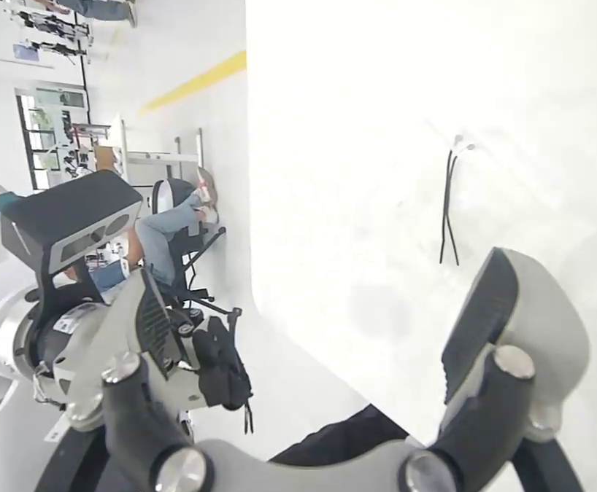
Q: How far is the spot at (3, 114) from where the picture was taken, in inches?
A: From the lens, the spot at (3, 114) is about 191.3in away.
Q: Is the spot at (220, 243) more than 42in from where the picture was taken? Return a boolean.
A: True
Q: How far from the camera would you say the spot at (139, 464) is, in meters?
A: The spot at (139, 464) appears at a camera distance of 0.061m.
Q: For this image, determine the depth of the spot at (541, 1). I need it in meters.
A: Looking through the camera, the spot at (541, 1) is about 0.186m away.
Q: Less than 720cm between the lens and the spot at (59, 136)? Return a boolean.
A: True
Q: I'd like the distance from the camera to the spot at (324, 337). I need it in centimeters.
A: The spot at (324, 337) has a depth from the camera of 40.4cm.
